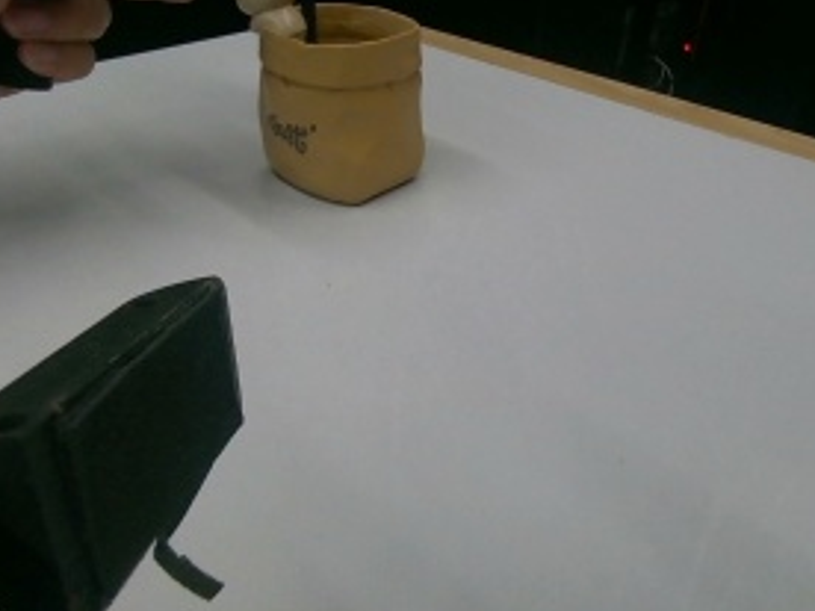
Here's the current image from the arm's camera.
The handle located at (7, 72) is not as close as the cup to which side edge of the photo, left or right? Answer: Right.
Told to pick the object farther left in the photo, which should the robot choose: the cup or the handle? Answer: The handle.
